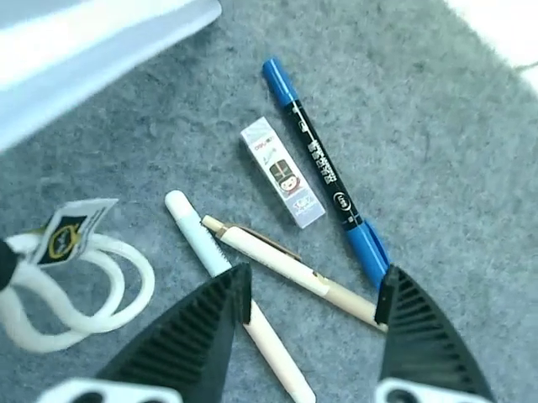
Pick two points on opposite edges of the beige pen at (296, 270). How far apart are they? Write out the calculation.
Actual span ≈ 1.1 cm
Endpoints: (291, 280), (301, 262)
Apparent span = √((301 − 291)² + (280 − 262)²) = 21 px
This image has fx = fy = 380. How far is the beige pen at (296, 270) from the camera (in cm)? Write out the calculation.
Distance = focal length × actual span / apparent span = 380 × 1.1 / 21 = 19.9 cm
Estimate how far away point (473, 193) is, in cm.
22.4
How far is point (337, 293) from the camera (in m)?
0.209
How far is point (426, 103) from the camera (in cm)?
22.0
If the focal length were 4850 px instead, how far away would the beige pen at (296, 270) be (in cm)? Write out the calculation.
Distance = focal length × actual span / apparent span = 4850 × 1.1 / 21 = 254.0 cm
